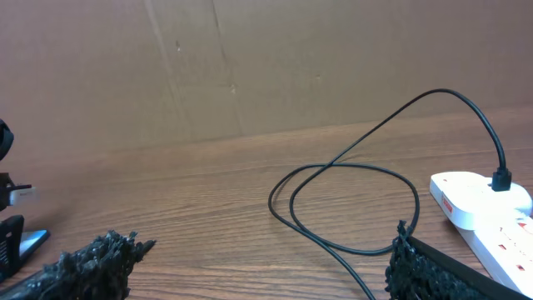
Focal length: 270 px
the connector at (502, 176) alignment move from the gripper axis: Right: 23.1 cm and down: 6.2 cm.
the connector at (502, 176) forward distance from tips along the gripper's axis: 15.6 cm.
